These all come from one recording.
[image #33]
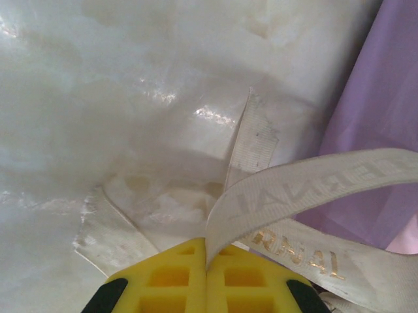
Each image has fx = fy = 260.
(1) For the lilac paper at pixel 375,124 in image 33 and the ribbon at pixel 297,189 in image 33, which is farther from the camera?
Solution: The lilac paper.
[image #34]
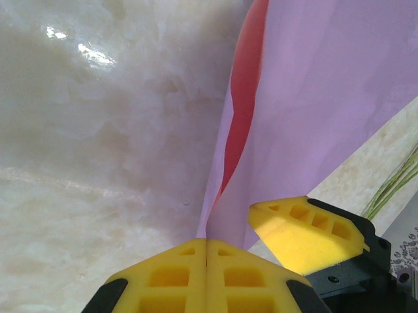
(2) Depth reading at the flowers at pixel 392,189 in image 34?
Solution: 52.8 centimetres.
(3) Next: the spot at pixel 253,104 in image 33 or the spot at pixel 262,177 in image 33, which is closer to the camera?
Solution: The spot at pixel 262,177 in image 33.
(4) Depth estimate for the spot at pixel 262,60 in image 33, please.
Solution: 10.3 centimetres.
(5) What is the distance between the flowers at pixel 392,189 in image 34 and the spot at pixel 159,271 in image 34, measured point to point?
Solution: 61.0 centimetres.
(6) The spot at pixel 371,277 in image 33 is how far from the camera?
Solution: 10.2 centimetres.
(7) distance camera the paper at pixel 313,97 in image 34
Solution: 25.4 centimetres.
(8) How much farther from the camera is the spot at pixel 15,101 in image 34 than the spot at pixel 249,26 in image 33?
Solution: 4.1 centimetres.
